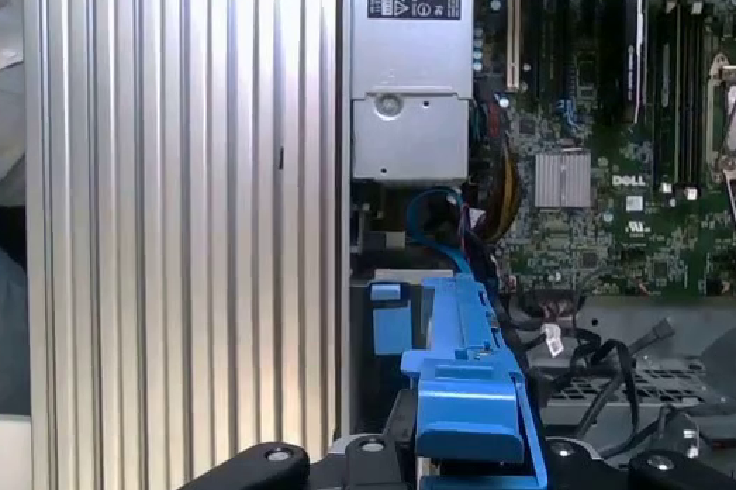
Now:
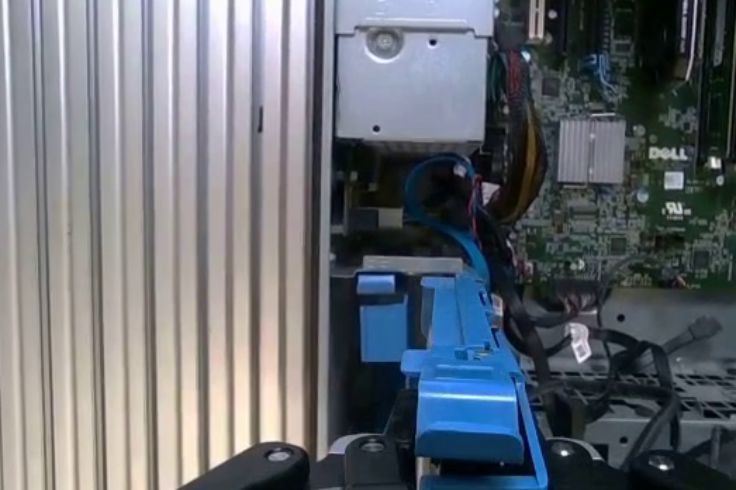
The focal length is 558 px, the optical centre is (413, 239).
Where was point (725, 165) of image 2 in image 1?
[675, 189]
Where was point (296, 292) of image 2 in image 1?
[314, 305]
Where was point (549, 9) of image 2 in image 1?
[523, 63]
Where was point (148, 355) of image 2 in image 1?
[185, 363]
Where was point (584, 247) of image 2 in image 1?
[560, 261]
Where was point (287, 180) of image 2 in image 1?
[305, 210]
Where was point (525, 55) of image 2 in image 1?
[504, 102]
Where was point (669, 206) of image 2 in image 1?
[631, 225]
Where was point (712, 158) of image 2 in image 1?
[664, 184]
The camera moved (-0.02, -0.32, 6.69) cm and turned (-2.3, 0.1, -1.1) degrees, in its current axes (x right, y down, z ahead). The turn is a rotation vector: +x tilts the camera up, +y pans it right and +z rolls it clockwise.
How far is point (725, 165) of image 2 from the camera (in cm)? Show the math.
Same point in image 1: (675, 189)
Lens distortion: small
Without the rotation = (675, 189) rotated by (2.3, -0.1, 1.1) degrees = (676, 171)
Shift in x = 676 - 725 = -49 px
Pixels from centre = 676 - 413 = 263 px
Depth = (focal length * move right - pixels from centre * move ahead) / shift = (558 * (-0.02) - 263 * 6.69) / (-49) = (-11.16 - 1759.47) / (-49) = -1770.63 / (-49) = 36.1 cm
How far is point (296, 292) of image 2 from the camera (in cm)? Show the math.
Same point in image 1: (314, 305)
Lens distortion: small
Without the rotation = (314, 305) rotated by (2.3, -0.1, 1.1) degrees = (312, 280)
Shift in x = 312 - 296 = 16 px
Pixels from centre = 312 - 413 = -101 px
Depth = (focal length * move right - pixels from centre * move ahead) / shift = (558 * (-0.02) - (-101) * 6.69) / 16 = (-11.16 - (-675.69)) / 16 = 664.53 / 16 = 41.5 cm
